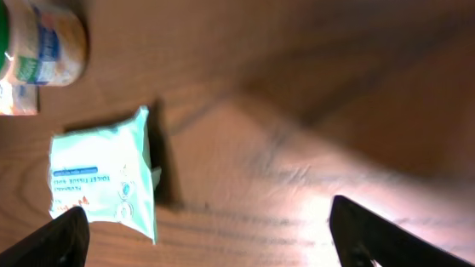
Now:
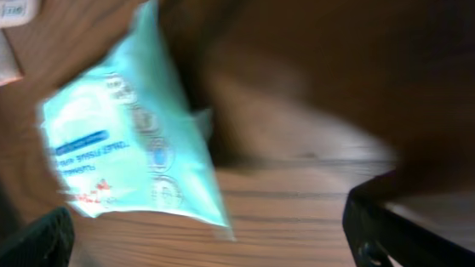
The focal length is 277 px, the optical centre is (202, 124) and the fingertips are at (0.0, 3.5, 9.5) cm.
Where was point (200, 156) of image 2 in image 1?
[149, 194]
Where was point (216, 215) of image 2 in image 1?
[150, 232]
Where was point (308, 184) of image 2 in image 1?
[205, 223]
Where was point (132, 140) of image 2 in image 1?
[113, 177]
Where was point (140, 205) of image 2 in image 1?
[106, 217]
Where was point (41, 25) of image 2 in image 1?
[71, 89]
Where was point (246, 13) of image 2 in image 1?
[191, 129]
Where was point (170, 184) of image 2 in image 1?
[128, 207]
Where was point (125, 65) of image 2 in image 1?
[123, 136]
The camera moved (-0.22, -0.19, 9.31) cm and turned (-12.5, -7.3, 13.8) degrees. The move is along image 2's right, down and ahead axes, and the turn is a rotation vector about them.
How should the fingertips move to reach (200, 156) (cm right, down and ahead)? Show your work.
Same point in image 1: (149, 194)
Lens distortion: small
Without the rotation = (149, 194) rotated by (12.5, 7.3, -13.8) degrees = (196, 138)
Disparity in y = 138 - 156 = -18 px
Pixels from centre = 138 - 124 = 14 px
Depth = (focal length × move down - pixels from centre × move ahead) / disparity = (277 × (-0.19) - 14 × 9.31) / (-18) = (-52.63 - 130.34) / (-18) = -182.97 / (-18) = 10.2 cm
Right of the camera = (x - centre x) × depth / focal length = (200 - 202) × 10.2 / 277 = -0.1 cm
Down from the camera = (y - centre y) × depth / focal length = (156 - 124) × 10.2 / 277 = 1.2 cm
Offset = (right, down, depth) - fingertips = (-0.1, 1.2, 10.2) - (0.0, 3.5, 9.5) = (-0.1, -2.3, 0.7) cm
Between the fingers? no
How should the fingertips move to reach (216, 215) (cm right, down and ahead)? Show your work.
Same point in image 1: (150, 232)
Lens distortion: small
Without the rotation = (150, 232) rotated by (12.5, 7.3, -13.8) degrees = (206, 171)
Disparity in y = 171 - 215 = -44 px
Pixels from centre = 171 - 124 = 47 px
Depth = (focal length × move down - pixels from centre × move ahead) / disparity = (277 × (-0.19) - 47 × 9.31) / (-44) = (-52.63 - 437.57) / (-44) = -490.2 / (-44) = 11.1 cm
Right of the camera = (x - centre x) × depth / focal length = (216 - 202) × 11.1 / 277 = 0.6 cm
Down from the camera = (y - centre y) × depth / focal length = (215 - 124) × 11.1 / 277 = 3.6 cm
Offset = (right, down, depth) - fingertips = (0.6, 3.6, 11.1) - (0.0, 3.5, 9.5) = (0.6, 0.1, 1.6) cm
Between the fingers? maybe
